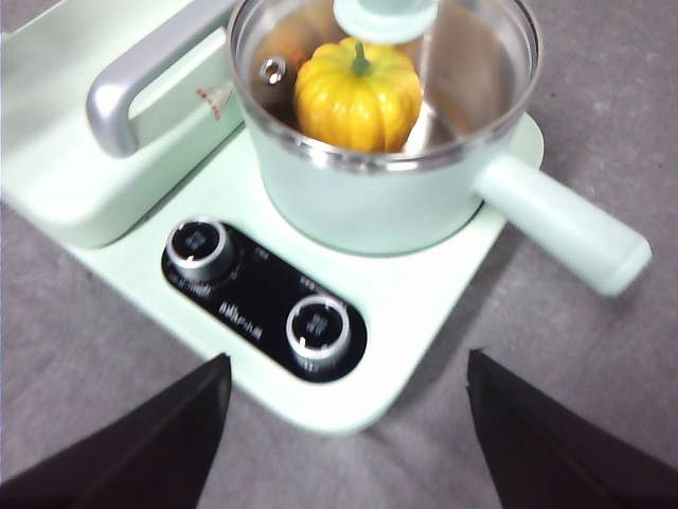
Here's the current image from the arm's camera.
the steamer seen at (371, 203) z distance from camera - 9 in
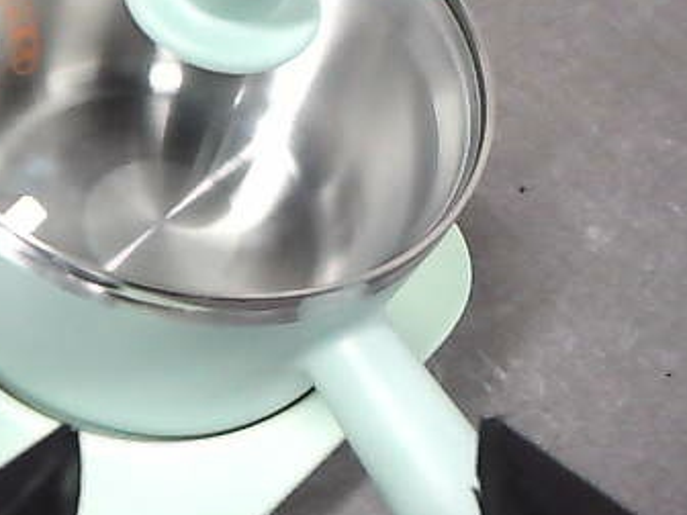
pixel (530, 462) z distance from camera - 4 in
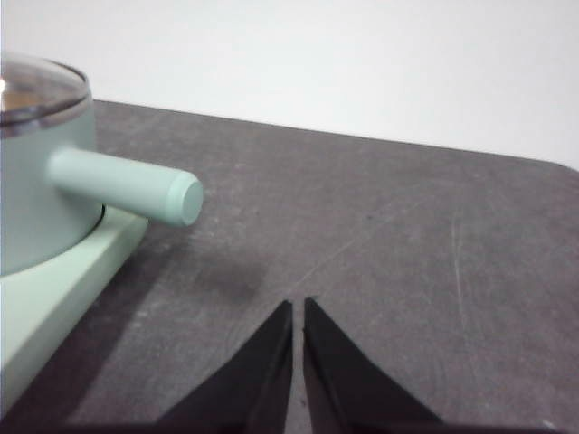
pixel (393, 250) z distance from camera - 16 in
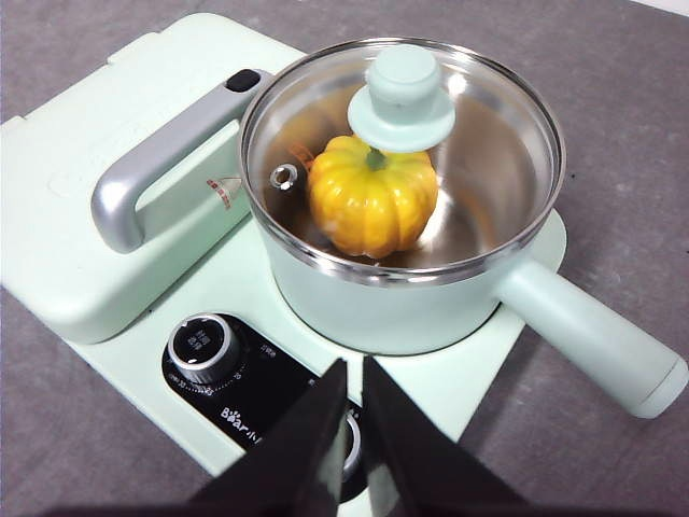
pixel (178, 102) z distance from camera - 14 in
